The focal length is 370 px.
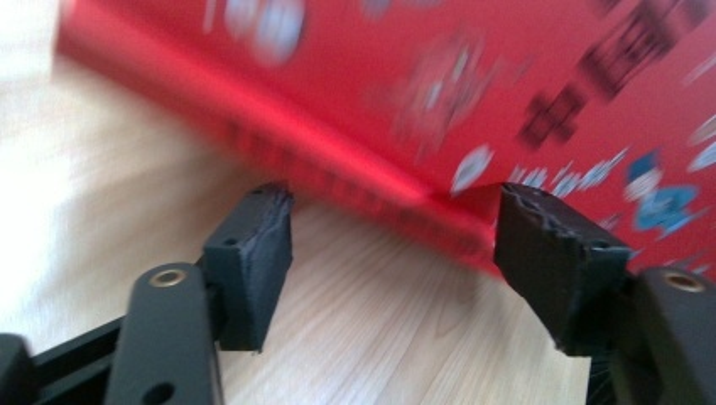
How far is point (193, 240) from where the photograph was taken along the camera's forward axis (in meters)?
0.136

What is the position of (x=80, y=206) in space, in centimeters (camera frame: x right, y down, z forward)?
(-9.0, 0.1, 11.8)

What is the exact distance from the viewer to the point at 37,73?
0.127 metres

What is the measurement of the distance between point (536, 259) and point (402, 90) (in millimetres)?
58

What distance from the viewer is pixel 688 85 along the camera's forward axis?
110 millimetres

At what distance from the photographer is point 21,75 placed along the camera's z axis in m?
0.123

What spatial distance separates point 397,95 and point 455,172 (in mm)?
38

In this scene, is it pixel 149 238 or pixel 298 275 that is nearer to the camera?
pixel 149 238

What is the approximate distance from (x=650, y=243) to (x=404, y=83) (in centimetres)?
13.7

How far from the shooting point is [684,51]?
10.4 cm

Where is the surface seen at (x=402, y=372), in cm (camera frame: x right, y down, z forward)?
(2.1, 7.9, 17.1)

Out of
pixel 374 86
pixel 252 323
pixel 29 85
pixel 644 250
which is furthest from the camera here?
pixel 644 250

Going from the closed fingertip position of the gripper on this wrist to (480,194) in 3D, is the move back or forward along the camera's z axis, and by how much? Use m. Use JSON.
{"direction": "forward", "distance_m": 0.020}

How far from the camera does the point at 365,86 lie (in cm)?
10.3

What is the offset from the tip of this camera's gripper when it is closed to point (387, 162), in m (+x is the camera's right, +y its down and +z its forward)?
(0.000, -0.015, 0.007)

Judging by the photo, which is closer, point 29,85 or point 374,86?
point 374,86

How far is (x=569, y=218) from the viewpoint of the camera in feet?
0.285

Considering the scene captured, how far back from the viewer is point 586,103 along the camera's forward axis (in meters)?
0.113

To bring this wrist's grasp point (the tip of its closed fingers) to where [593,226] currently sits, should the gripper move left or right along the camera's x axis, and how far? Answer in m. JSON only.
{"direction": "right", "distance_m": 0.043}

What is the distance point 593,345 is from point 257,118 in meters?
0.095

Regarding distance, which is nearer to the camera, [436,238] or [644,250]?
[436,238]

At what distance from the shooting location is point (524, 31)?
0.097 m

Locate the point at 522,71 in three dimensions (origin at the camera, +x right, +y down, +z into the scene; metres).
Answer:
(0.047, -0.038, 0.104)

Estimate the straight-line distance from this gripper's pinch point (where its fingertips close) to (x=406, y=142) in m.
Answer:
0.022

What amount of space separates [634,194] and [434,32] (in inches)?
4.11

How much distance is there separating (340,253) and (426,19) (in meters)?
0.114

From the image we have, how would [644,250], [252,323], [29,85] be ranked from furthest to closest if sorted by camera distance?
[644,250] → [29,85] → [252,323]
